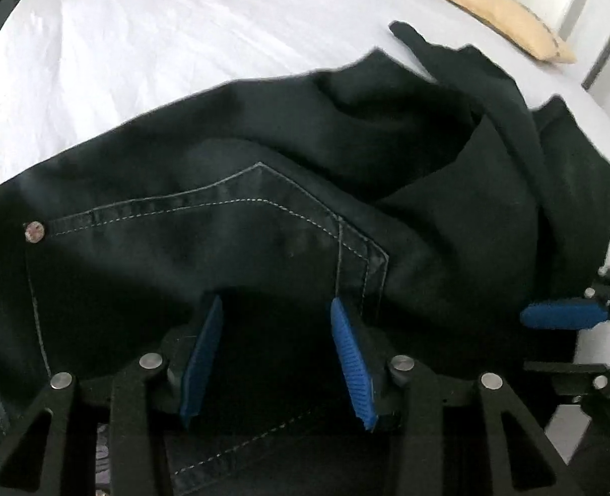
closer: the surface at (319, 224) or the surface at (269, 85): The surface at (319, 224)
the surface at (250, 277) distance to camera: 13.3 centimetres
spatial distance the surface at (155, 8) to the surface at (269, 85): 29.2 centimetres
